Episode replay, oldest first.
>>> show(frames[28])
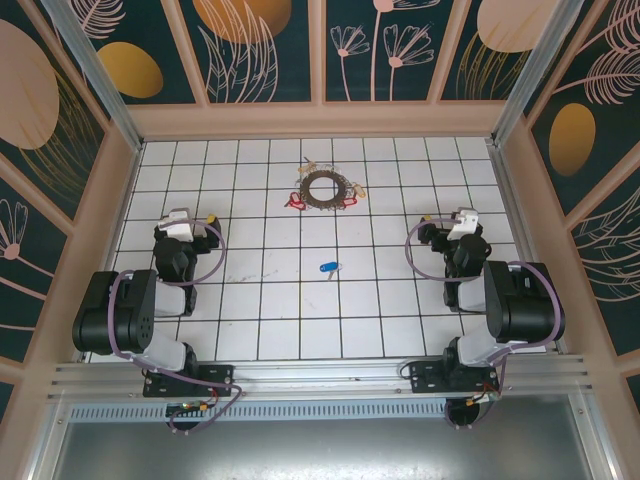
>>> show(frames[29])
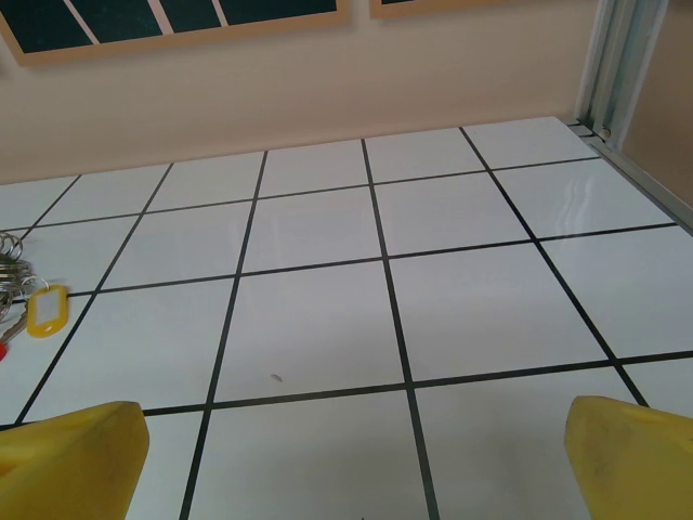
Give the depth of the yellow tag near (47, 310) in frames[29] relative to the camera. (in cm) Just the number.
28.1

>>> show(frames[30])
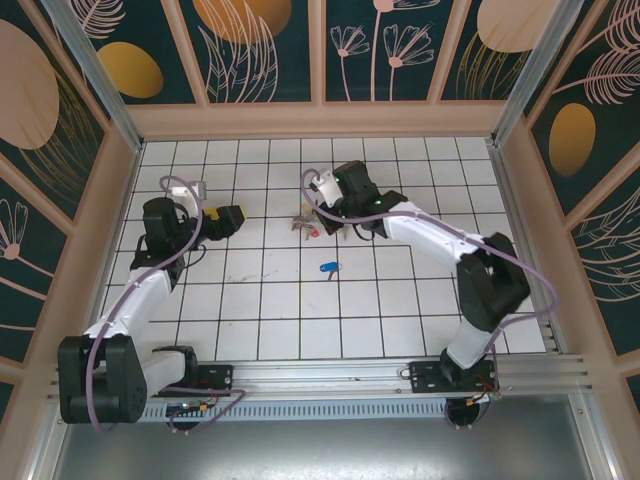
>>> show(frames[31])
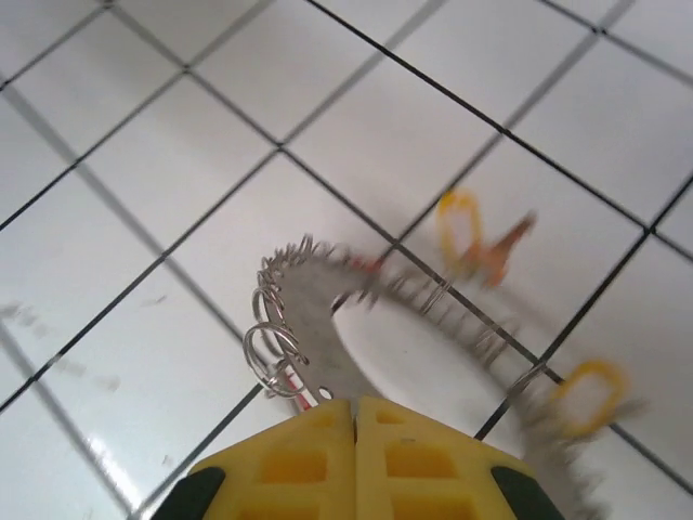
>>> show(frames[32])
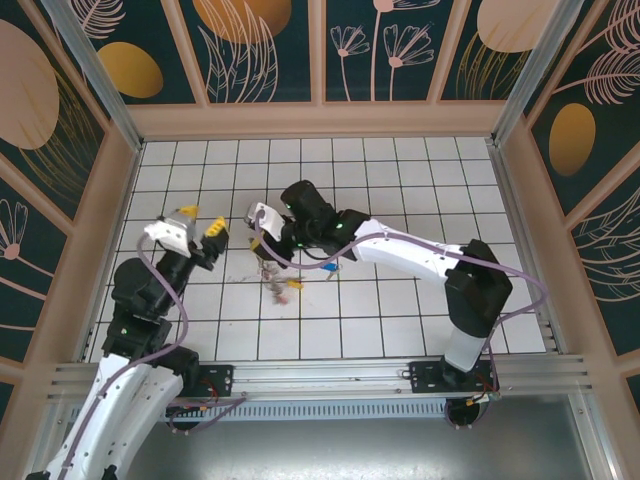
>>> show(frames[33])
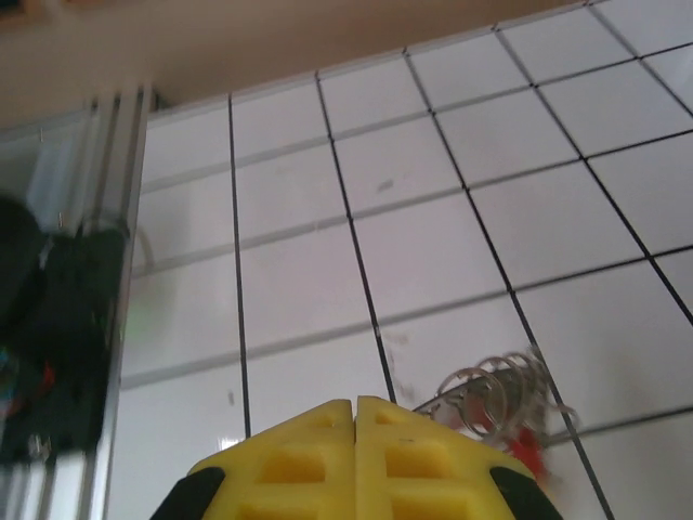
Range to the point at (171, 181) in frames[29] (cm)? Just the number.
41.1

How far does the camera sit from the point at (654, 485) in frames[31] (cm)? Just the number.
20.0

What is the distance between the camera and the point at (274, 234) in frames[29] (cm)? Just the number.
32.1

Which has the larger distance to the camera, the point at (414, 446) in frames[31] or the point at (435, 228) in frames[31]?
point at (435, 228) in frames[31]

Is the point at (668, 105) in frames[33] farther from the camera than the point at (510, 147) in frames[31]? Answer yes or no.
Yes

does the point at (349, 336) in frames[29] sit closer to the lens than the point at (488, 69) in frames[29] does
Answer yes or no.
Yes

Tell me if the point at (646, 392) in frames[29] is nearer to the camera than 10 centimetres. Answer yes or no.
No

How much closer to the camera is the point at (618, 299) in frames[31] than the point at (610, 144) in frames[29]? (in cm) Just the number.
22.2

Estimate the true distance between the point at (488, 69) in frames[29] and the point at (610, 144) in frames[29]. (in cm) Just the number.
15.1

